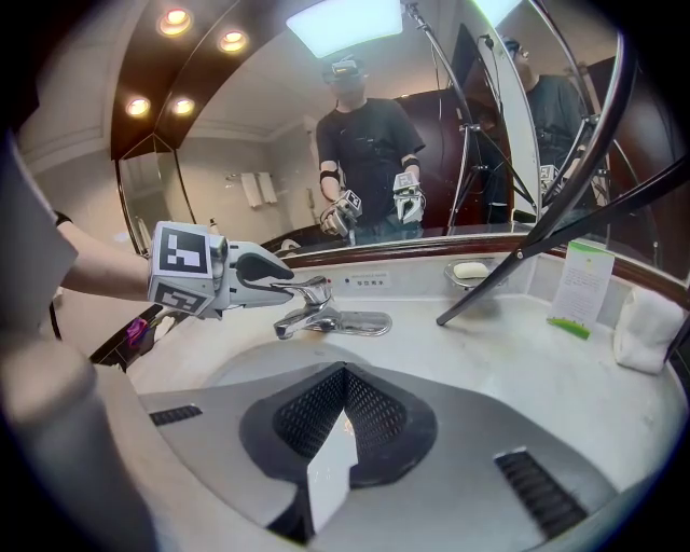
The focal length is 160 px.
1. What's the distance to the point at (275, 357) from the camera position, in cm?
~29.5 centimetres
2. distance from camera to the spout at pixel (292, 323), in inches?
~9.5 inches
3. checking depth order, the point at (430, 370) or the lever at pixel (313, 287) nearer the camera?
The point at (430, 370)
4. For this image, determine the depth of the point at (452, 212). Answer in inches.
~14.6 inches
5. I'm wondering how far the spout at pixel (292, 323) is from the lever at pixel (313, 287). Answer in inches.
~3.1 inches
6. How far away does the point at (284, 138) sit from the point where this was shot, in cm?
~146.1 centimetres
